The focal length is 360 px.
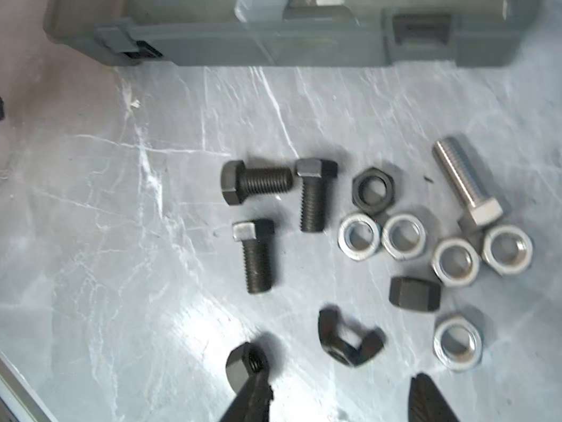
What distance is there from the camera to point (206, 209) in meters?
0.25

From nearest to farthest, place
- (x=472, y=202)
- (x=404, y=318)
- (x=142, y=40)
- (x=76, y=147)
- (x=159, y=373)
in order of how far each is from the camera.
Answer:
(x=472, y=202), (x=404, y=318), (x=142, y=40), (x=159, y=373), (x=76, y=147)

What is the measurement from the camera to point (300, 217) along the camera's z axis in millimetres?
210

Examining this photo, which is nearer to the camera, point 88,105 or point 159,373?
point 159,373

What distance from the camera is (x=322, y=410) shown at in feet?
0.68

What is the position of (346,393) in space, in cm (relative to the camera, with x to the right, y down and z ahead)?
(3.8, 9.5, 20.3)

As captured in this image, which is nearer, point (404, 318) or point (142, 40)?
point (404, 318)

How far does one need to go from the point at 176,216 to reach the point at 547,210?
0.23 metres

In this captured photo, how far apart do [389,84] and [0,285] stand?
32.2 cm

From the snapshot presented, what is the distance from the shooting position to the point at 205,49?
23.1 cm

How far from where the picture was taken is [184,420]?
24.1cm

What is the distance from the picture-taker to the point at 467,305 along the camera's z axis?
0.18m

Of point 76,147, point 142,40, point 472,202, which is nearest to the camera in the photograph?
point 472,202

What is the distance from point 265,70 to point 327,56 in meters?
0.05

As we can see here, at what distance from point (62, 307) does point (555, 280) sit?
32.0cm

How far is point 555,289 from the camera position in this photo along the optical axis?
16.6 cm

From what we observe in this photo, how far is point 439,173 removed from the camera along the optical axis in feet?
0.64

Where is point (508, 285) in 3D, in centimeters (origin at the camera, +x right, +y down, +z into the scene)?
(12.0, 3.7, 17.5)

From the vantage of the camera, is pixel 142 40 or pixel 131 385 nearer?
pixel 142 40

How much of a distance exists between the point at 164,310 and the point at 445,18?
0.23 meters

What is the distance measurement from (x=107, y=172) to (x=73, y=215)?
40 millimetres

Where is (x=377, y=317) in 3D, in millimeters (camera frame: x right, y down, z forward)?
(55, 56, 200)

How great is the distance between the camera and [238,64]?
9.75 inches
